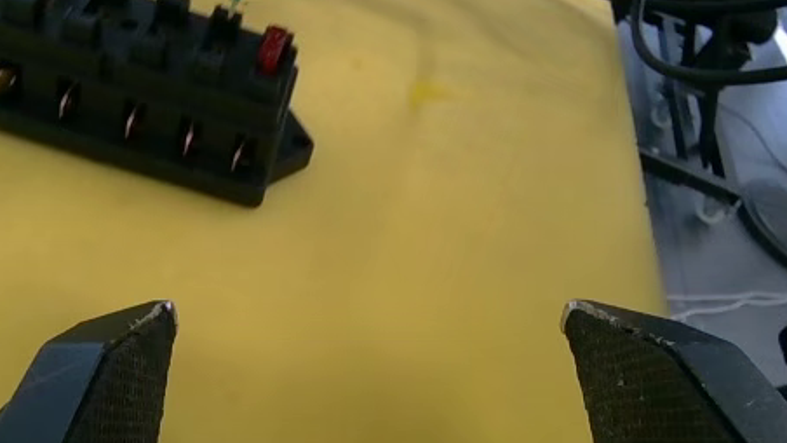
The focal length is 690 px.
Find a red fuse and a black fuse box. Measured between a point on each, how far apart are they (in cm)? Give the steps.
Red fuse: at (275, 42), depth ≈ 18.0 cm
Black fuse box: at (54, 56), depth ≈ 17.5 cm
Difference in the image plane ≈ 5.6 cm
Depth difference = 18.0 − 17.5 = 0.5 cm
Straight-line distance = √(difference in the image plane² + depth difference²) = √(5.6² + 0.5²) = 5.6 cm
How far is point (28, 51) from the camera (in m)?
0.175
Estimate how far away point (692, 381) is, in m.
0.072
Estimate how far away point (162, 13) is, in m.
0.184
